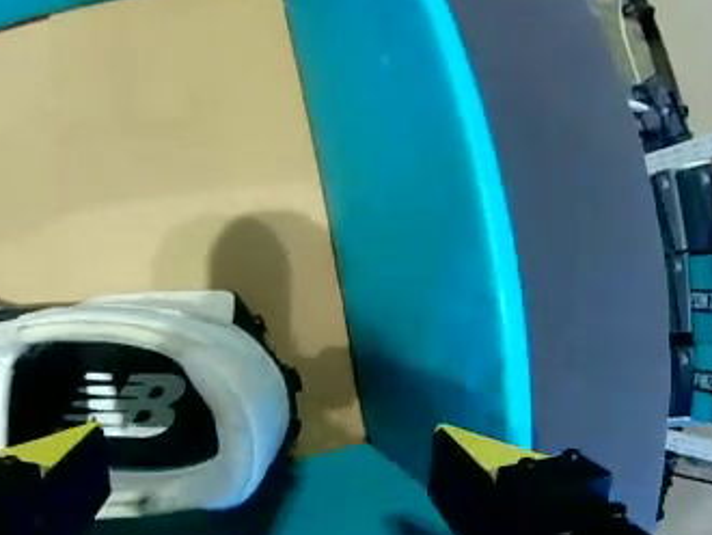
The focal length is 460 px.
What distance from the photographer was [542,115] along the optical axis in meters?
0.31

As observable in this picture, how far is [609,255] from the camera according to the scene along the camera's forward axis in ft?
1.07

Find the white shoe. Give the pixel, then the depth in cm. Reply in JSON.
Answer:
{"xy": [46, 398], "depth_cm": 15.1}

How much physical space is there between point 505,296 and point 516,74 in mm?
253

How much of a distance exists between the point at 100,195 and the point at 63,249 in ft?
0.11

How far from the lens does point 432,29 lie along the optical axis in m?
0.12

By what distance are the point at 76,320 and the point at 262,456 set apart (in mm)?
73

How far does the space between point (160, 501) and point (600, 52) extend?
46.6cm

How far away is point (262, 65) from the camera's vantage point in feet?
0.78

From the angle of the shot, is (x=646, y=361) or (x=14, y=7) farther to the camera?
(x=646, y=361)

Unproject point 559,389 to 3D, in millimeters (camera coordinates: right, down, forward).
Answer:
(151, 86, 300)

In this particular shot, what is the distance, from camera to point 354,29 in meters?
0.17

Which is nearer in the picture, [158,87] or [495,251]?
[495,251]

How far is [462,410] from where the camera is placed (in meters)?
0.15

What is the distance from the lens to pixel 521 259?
294mm

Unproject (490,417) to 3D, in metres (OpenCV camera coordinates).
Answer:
(0.043, 0.045, 0.131)

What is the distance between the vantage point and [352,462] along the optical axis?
0.724 ft

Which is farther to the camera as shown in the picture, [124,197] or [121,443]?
[124,197]
